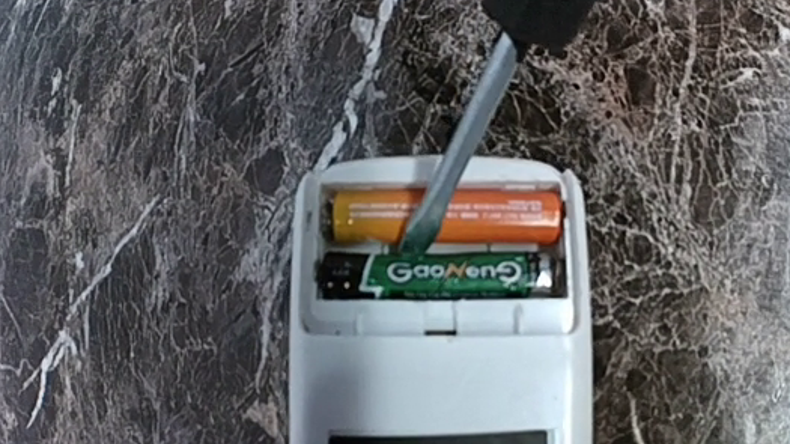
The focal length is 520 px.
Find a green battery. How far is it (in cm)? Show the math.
Position in the image: (349, 276)
Edge pixels: (318, 275), (558, 277)
Span in the image = √((558 − 318)² + (277 − 275)²) = 240 px
Physical span ≈ 4.2 cm
Distance = focal length × physical span / span in the image = 520 × 4.2 / 240 = 9.1 cm
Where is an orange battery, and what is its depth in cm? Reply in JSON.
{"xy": [483, 215], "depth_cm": 9.0}
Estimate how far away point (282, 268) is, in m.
0.168
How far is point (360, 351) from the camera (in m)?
0.085
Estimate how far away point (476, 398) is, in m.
0.082
